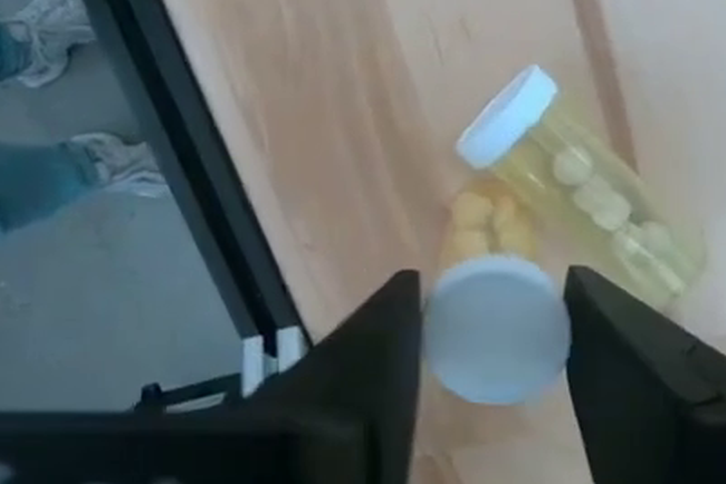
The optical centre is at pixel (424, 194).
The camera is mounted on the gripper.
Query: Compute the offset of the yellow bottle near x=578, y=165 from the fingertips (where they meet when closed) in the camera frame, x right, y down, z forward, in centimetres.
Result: (2.8, -2.6, 4.3)
